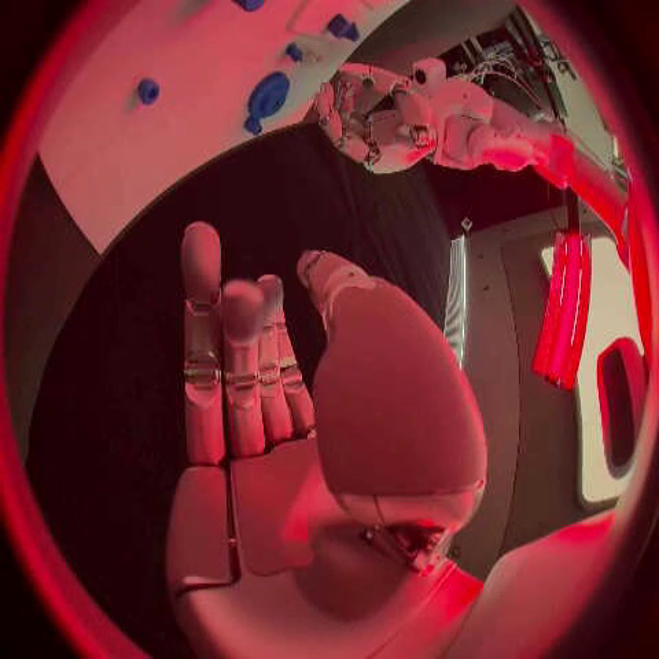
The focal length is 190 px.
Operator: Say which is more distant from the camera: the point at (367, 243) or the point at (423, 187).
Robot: point at (423, 187)
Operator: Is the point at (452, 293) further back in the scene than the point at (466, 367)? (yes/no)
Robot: yes
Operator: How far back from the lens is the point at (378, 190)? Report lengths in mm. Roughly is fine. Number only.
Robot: 960
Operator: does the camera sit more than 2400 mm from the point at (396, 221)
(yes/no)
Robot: no
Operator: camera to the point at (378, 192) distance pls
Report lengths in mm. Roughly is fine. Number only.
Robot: 961
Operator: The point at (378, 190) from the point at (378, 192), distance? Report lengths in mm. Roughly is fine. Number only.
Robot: 15
